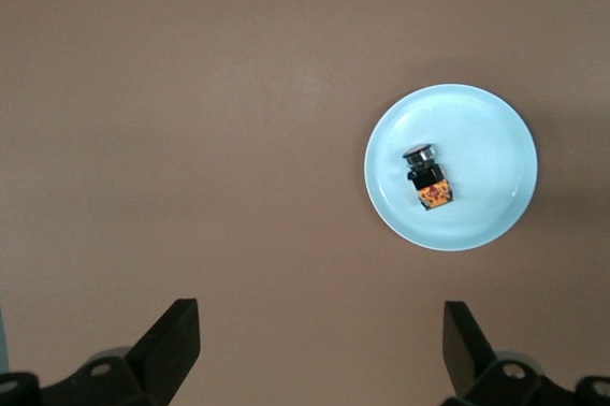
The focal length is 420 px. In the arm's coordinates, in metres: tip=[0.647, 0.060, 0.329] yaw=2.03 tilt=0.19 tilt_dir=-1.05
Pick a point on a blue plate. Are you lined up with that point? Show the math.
Blue plate: at (494, 130)
Spot straight below the gripper: (391, 192)
Gap right in the picture ~ 0.113 m
Gap up in the picture ~ 0.070 m
Picture right, in the arm's axes = (cos(yaw), sin(yaw)) = (cos(2.03), sin(2.03)) = (-0.443, 0.896)
Picture up, in the arm's axes = (-sin(yaw), cos(yaw)) = (-0.896, -0.443)
Move = gap right * picture right + gap up * picture up = 0.113 * (-0.443, 0.896) + 0.070 * (-0.896, -0.443) = (-0.113, 0.070) m
Goal = tip + move = (0.647, 0.060) + (-0.113, 0.070) = (0.534, 0.130) m
Distance to move = sqrt((-0.113)**2 + 0.070**2) = 0.133 m
Lined up (within 0.02 m)? 0.133 >= 0.02, so no
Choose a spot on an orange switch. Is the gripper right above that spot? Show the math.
Orange switch: at (426, 179)
Spot straight below the gripper: (391, 192)
Gap right in the picture ~ 0.041 m
Gap up in the picture ~ 0.018 m
Picture right, in the arm's axes = (cos(yaw), sin(yaw)) = (cos(2.03), sin(2.03)) = (-0.443, 0.896)
Picture up, in the arm's axes = (-sin(yaw), cos(yaw)) = (-0.896, -0.443)
Move = gap right * picture right + gap up * picture up = 0.041 * (-0.443, 0.896) + 0.018 * (-0.896, -0.443) = (-0.034, 0.029) m
Goal = tip + move = (0.647, 0.060) + (-0.034, 0.029) = (0.613, 0.089) m
Distance to move = sqrt((-0.034)**2 + 0.029**2) = 0.045 m
Lined up (within 0.02 m)? 0.045 >= 0.02, so no
